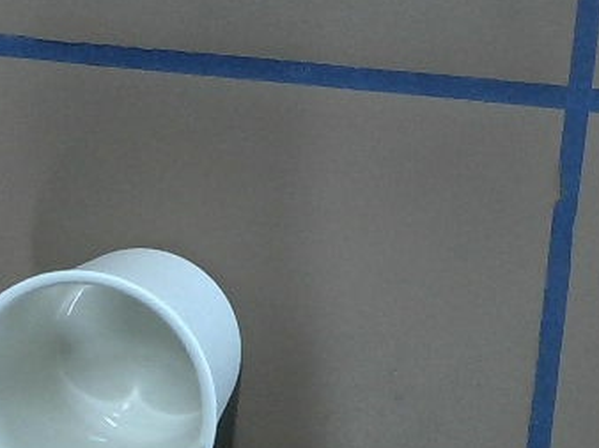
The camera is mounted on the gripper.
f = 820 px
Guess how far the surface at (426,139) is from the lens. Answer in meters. I'd estimate 0.353 meters.
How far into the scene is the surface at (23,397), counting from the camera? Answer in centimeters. That's 34.6 centimeters.
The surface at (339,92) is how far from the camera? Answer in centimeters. The camera is 35.4 centimeters from the surface at (339,92).
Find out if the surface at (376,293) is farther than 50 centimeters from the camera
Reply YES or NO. NO
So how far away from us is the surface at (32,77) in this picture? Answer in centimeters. That's 36.5 centimeters.
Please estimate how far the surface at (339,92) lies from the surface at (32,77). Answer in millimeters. Close to 138 millimeters.
